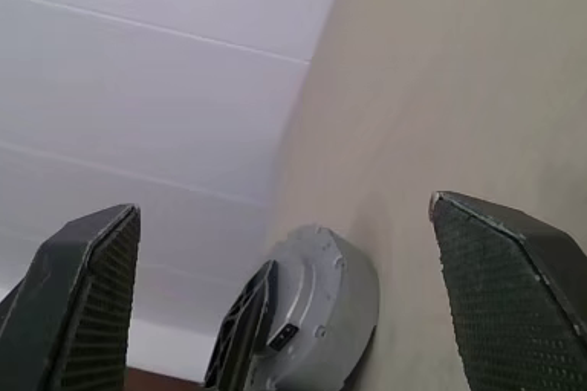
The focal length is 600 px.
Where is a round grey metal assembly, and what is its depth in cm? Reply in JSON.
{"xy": [324, 310], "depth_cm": 24.4}
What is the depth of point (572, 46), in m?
0.152
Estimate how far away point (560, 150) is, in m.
0.147
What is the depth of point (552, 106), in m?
0.155
